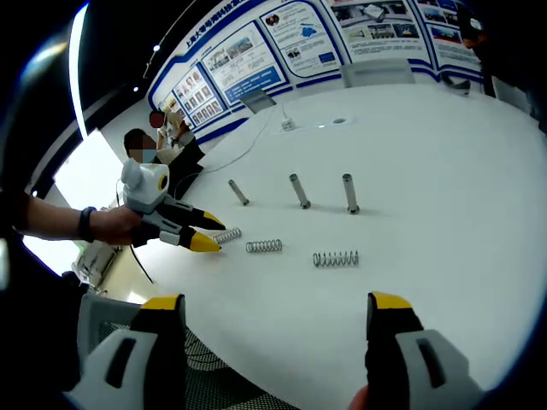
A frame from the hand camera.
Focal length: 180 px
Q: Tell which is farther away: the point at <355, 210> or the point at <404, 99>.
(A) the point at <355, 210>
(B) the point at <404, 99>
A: B
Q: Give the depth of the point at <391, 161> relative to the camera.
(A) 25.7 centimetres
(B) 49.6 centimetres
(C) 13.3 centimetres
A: A
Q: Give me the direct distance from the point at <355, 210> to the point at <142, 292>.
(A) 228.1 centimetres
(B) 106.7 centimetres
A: A
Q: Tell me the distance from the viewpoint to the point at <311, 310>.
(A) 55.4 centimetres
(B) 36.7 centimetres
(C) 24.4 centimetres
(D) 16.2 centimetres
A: D
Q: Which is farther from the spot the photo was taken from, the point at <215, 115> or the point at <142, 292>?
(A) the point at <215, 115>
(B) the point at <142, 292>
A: A
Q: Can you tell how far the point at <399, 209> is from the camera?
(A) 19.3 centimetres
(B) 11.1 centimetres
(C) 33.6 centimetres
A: A
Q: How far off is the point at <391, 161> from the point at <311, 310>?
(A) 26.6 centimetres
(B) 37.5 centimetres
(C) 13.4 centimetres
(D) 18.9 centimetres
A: A
